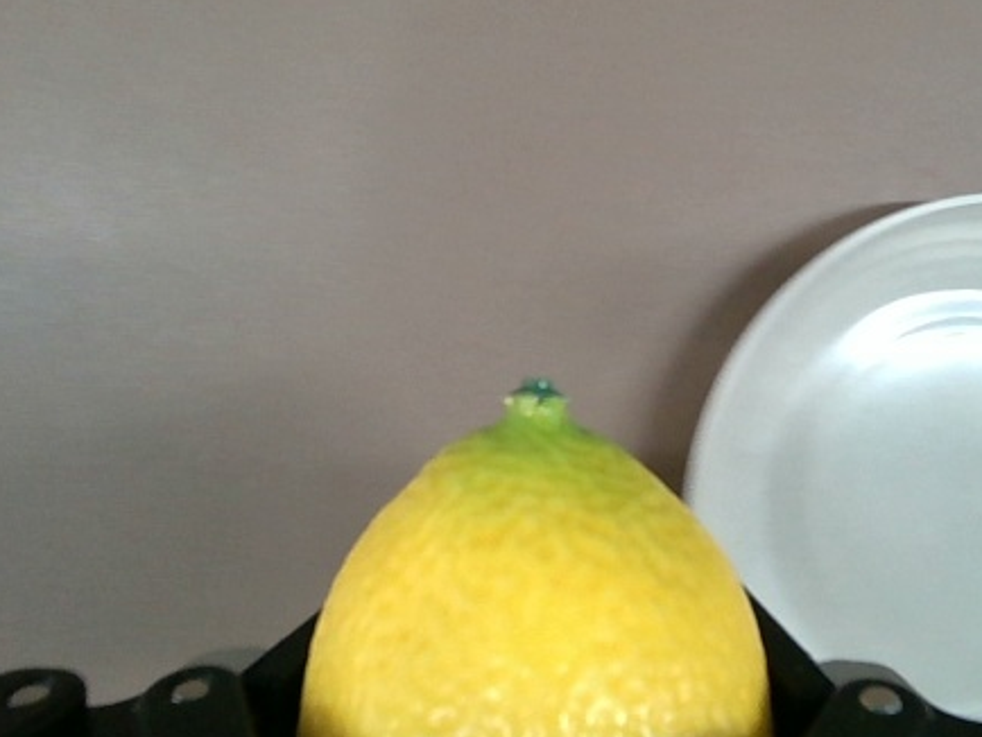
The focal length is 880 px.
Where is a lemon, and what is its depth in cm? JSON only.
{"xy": [537, 652], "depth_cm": 9.5}
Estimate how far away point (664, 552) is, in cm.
10.9
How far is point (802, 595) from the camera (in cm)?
27.3
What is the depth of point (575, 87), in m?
0.274
